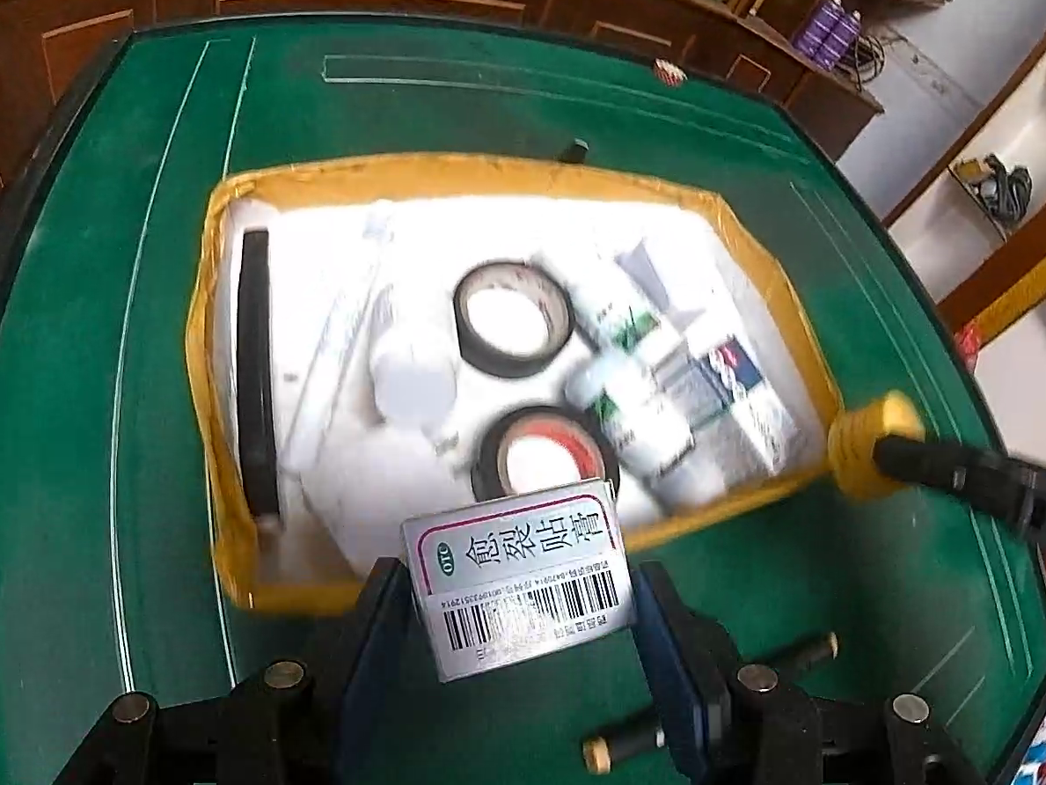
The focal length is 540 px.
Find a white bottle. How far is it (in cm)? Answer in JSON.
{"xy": [411, 321], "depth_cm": 19.0}
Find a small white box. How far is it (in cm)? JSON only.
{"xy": [523, 575], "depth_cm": 10.6}
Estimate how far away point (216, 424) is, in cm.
16.3
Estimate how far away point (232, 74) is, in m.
0.311
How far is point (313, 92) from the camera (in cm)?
32.0
